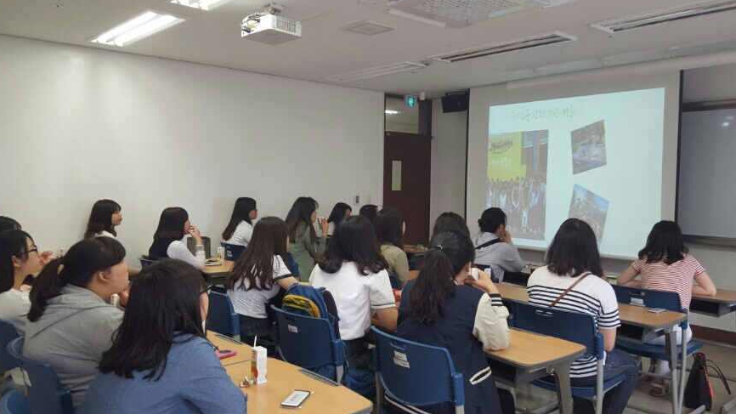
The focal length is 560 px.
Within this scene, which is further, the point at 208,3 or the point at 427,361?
the point at 208,3

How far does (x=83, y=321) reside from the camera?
2.12 meters

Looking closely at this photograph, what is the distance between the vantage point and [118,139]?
6.00 metres

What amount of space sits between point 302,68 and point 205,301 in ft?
16.3

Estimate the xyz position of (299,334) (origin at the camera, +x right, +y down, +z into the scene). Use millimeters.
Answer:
(-362, 676, 2979)

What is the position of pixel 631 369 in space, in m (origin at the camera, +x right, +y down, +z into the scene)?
(1.52, 0.93, 3.23)

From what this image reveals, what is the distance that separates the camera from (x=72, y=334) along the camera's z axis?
211 centimetres

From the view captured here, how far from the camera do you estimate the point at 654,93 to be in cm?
600

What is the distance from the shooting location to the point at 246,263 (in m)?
3.62

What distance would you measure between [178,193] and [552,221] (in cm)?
451

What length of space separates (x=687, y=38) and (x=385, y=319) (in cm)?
403

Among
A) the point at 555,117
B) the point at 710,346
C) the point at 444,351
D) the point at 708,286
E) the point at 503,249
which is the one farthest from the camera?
the point at 555,117

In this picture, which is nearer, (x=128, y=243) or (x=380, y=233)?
(x=380, y=233)

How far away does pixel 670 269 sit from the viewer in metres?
3.93

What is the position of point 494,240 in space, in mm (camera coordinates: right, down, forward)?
(1089, 286, 4847)

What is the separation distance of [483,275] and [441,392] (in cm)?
78

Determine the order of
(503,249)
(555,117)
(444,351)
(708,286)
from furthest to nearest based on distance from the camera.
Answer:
1. (555,117)
2. (503,249)
3. (708,286)
4. (444,351)

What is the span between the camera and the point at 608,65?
6279 millimetres

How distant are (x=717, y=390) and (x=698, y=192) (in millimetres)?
2340

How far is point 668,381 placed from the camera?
4382 mm

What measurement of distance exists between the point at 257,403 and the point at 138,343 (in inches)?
21.1

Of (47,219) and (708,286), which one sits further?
(47,219)

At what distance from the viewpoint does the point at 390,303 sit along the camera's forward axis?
3130 millimetres
